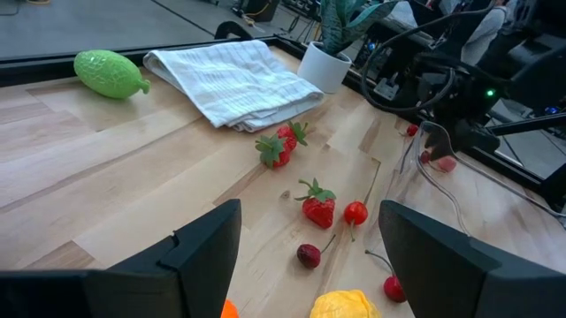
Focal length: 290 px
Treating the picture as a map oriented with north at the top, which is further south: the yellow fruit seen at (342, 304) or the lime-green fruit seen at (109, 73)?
The yellow fruit.
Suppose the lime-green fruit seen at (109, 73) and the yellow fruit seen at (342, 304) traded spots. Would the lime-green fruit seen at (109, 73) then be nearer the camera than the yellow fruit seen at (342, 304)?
Yes.
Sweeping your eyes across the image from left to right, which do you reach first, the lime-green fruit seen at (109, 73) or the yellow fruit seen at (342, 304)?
The lime-green fruit.
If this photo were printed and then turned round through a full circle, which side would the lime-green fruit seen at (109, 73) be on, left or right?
Left.
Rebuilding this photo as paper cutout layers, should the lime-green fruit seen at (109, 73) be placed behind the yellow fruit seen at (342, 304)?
Yes.
